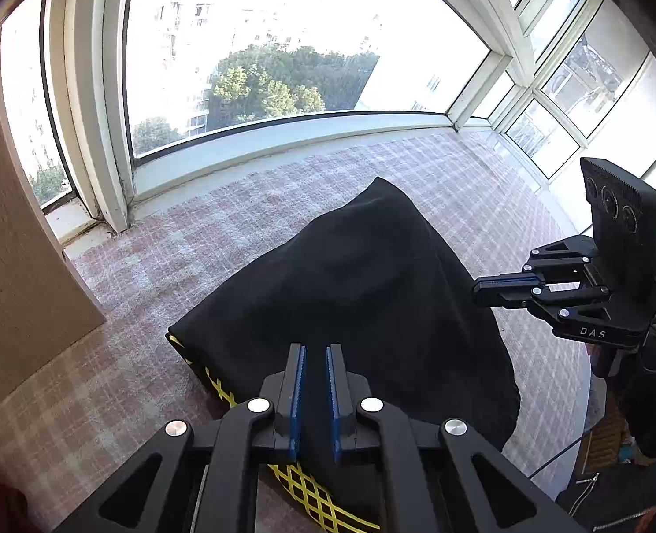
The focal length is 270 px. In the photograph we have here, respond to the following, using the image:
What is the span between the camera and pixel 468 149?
2.052 feet

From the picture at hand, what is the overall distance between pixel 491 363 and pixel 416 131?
1.679 feet

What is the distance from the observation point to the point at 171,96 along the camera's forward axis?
202 mm

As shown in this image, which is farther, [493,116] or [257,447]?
[493,116]

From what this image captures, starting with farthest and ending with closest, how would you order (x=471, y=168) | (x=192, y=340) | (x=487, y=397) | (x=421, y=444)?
(x=471, y=168) > (x=487, y=397) > (x=192, y=340) > (x=421, y=444)

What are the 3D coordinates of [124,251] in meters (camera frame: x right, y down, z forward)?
(-0.179, -0.016, 0.192)

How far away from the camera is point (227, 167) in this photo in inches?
11.06

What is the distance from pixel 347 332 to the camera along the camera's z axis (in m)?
0.182

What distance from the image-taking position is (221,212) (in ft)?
0.814

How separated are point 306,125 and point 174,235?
0.818ft

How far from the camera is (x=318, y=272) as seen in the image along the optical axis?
19.0 centimetres

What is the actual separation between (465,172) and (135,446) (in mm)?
678

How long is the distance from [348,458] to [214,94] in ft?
1.087

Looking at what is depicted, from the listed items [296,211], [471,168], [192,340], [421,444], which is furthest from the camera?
[471,168]

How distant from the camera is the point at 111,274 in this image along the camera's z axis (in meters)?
0.177

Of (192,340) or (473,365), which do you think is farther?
(473,365)

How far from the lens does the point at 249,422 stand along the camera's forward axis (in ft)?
0.210

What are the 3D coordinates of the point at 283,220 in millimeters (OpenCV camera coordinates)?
(-44, -46, 268)

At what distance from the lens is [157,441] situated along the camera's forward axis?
51 mm

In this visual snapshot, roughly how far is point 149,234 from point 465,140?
807 millimetres

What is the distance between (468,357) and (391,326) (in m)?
0.086

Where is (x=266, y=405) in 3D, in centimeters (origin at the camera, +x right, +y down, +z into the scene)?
(-1.8, 4.1, 7.2)

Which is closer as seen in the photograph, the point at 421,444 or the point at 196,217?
the point at 421,444
